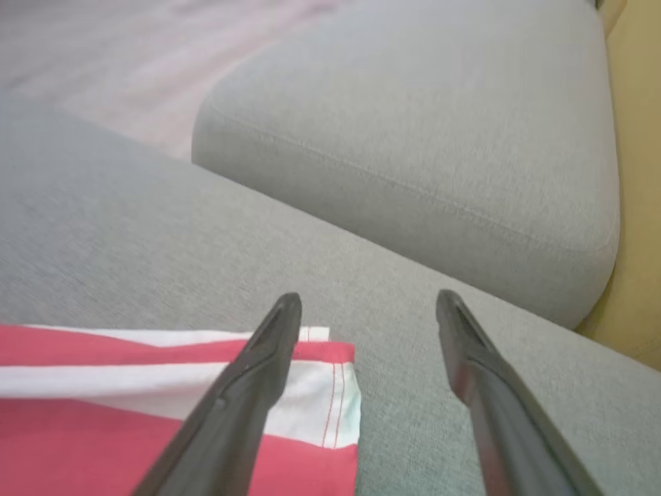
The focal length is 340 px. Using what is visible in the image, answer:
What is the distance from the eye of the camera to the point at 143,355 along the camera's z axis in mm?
164

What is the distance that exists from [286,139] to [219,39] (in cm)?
114.9

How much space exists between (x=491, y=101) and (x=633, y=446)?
0.389 m

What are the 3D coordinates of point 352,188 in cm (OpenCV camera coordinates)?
(2.6, -6.6, 38.6)

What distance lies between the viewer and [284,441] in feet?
0.487

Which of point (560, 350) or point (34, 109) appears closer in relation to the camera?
point (560, 350)

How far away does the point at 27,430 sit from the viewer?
14.3cm

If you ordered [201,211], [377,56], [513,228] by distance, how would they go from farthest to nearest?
[377,56] > [513,228] > [201,211]

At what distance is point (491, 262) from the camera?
350 mm

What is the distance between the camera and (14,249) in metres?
0.223

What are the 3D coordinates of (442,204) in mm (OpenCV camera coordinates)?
(118, -45, 354)

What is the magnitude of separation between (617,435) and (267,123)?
42.0 centimetres

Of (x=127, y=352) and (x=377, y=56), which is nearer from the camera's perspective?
(x=127, y=352)

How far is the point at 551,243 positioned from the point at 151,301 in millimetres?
355

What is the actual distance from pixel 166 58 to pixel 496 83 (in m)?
1.124

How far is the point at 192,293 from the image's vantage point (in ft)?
0.686

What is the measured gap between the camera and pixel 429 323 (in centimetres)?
20.7

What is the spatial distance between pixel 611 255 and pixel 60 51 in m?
1.582

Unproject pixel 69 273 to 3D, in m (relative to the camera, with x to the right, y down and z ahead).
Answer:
(-0.155, 0.015, 0.213)

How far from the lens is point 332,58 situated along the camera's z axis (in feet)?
1.510

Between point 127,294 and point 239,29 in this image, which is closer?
point 127,294

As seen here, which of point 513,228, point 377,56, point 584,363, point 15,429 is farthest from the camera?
point 377,56

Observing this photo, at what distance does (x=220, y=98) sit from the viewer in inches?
17.37
